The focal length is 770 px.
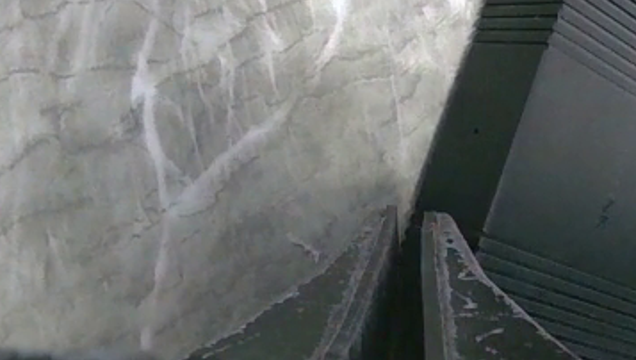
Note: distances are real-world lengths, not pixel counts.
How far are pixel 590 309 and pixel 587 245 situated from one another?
0.01 m

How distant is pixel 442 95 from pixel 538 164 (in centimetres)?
3.0

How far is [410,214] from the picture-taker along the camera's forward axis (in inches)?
6.65

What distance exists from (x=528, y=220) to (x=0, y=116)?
3.75 inches

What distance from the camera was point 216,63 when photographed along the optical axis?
0.15 meters

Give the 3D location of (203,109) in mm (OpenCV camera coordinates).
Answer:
(-20, -13, 146)

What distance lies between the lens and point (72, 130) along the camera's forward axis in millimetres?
137

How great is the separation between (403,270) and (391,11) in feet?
0.18

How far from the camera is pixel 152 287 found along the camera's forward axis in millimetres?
147

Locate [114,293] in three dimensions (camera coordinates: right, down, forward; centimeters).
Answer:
(-3.5, 2.0, 14.4)

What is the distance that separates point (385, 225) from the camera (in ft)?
0.44

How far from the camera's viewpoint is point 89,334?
0.14m

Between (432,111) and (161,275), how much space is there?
65 mm

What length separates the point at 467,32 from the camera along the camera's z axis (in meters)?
0.17

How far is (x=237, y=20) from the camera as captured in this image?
14.6 centimetres

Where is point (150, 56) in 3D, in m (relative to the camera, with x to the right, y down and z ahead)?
(-0.029, -0.022, 0.141)

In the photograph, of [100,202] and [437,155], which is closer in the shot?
[100,202]

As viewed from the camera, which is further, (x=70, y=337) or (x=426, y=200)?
(x=426, y=200)

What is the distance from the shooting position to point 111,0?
0.447 ft

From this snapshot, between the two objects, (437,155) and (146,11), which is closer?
(146,11)

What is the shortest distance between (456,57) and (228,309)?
0.07 m
